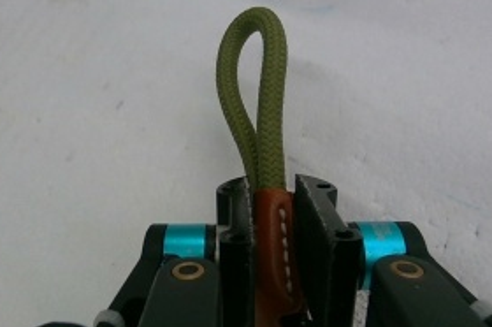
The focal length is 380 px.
(1) What is the real-world size of the green strap at its longest?
Solution: 55 mm
